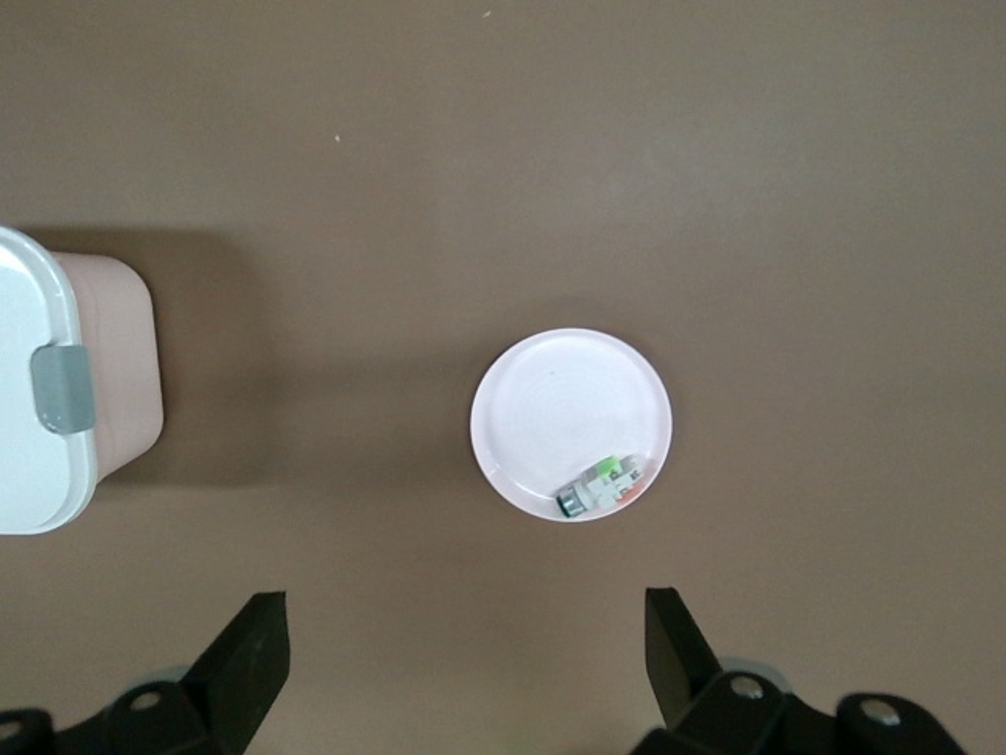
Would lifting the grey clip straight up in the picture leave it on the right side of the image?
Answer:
No
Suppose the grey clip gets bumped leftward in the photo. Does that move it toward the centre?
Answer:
No
